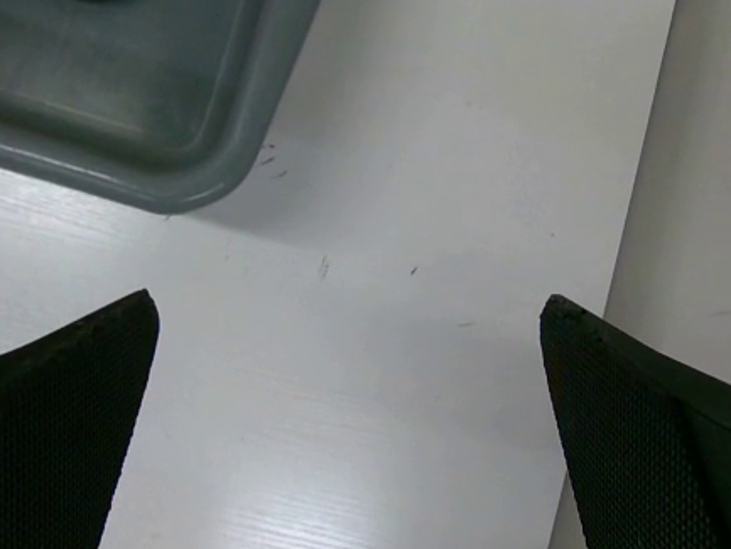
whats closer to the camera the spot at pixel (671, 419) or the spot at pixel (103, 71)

The spot at pixel (671, 419)

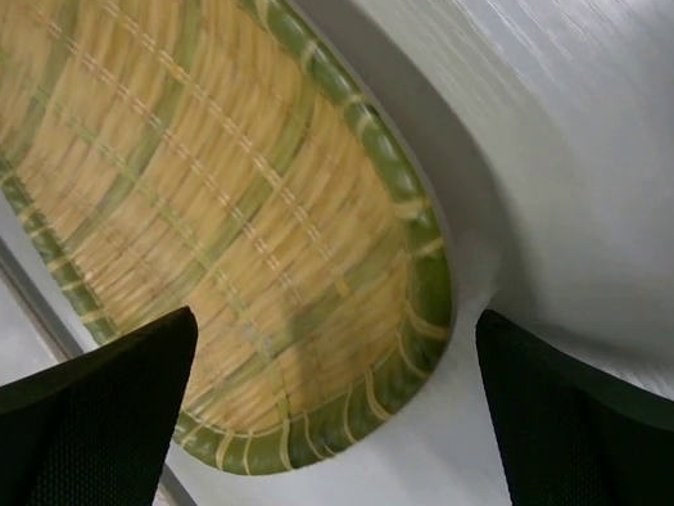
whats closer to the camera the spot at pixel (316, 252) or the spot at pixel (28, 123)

The spot at pixel (316, 252)

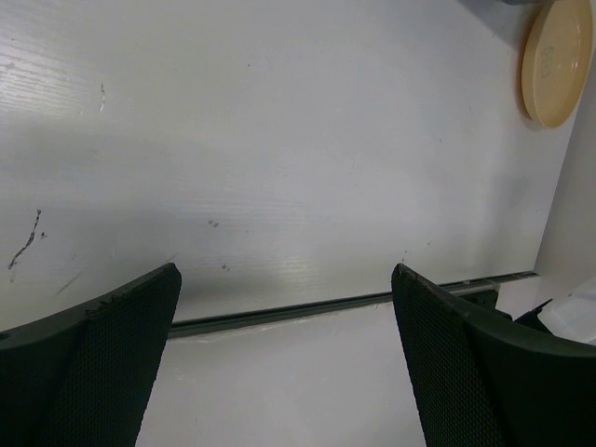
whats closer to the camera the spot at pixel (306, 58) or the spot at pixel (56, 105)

The spot at pixel (56, 105)

